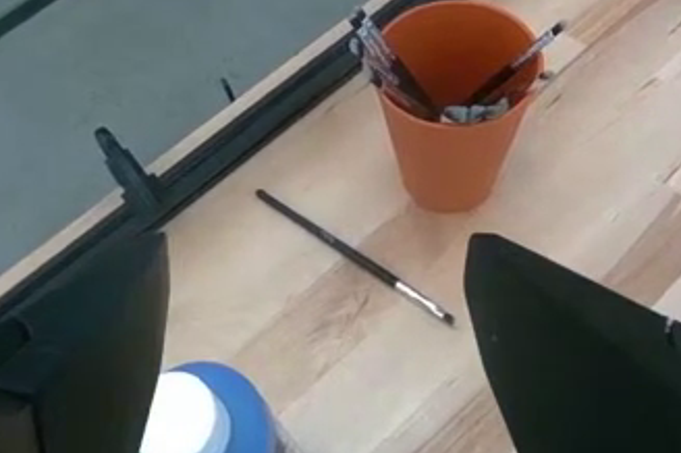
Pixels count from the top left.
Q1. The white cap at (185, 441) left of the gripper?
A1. Yep

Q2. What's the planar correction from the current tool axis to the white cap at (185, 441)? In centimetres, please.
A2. 3.5 cm left / 9.5 cm down

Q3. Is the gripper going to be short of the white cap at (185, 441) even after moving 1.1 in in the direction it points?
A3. Yep

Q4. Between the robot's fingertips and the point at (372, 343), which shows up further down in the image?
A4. The point at (372, 343)

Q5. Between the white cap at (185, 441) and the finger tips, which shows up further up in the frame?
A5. The finger tips

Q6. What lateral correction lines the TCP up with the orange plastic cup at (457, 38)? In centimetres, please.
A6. 8.9 cm right

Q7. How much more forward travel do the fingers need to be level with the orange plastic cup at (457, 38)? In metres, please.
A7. ~0.258 m

